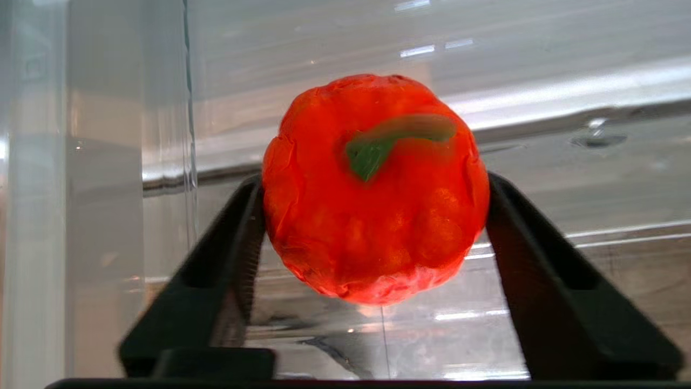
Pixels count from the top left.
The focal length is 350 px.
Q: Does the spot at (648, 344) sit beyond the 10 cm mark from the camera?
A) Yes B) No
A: B)
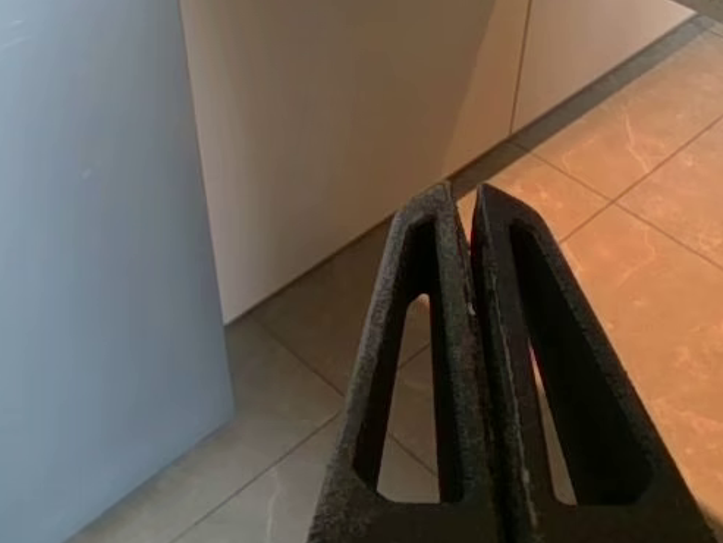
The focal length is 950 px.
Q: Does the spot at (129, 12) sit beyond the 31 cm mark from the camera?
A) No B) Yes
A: B)
